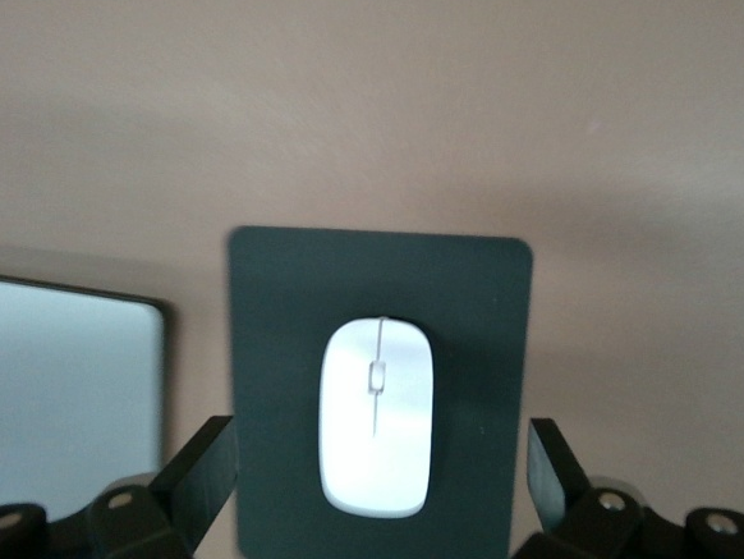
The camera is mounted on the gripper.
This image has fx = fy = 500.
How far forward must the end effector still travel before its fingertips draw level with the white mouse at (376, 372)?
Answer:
about 8.9 centimetres
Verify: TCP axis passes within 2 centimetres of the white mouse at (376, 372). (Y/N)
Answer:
Y
